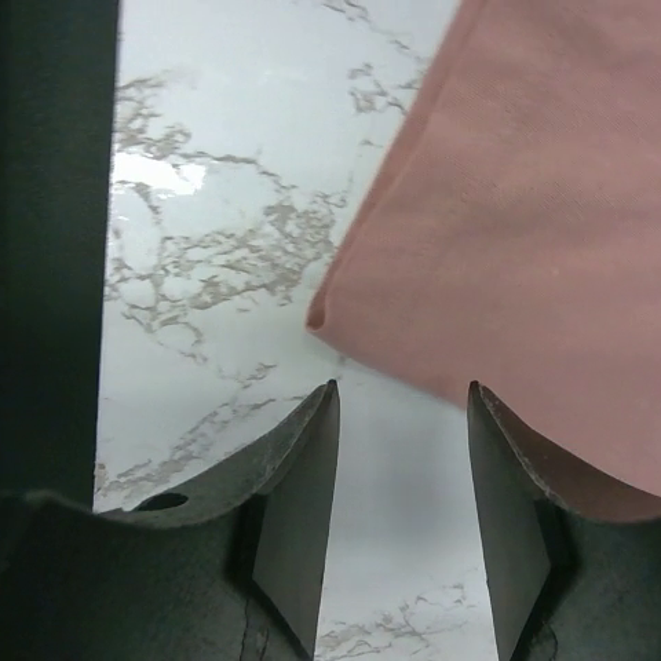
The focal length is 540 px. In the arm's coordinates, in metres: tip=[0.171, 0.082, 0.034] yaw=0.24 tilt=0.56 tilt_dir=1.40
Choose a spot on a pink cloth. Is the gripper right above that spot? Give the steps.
Pink cloth: at (602, 226)
Where the gripper would land: (382, 368)
Offset right in the picture ≈ 0.072 m
Offset up in the picture ≈ 0.043 m
Picture right, in the arm's axes = (cos(yaw), sin(yaw)) = (cos(0.24), sin(0.24)) = (0.971, 0.238)
Picture up, in the arm's axes = (-sin(yaw), cos(yaw)) = (-0.238, 0.971)
Move = offset right · picture right + offset up · picture up = 0.072 · (0.971, 0.238) + 0.043 · (-0.238, 0.971) = (0.060, 0.059) m
New position = tip + move = (0.171, 0.082) + (0.060, 0.059) = (0.231, 0.141) m
Length of the move = √(0.060² + 0.059²) = 0.084 m
Lined up (within 0.02 m)? 0.084 ≥ 0.02, so no
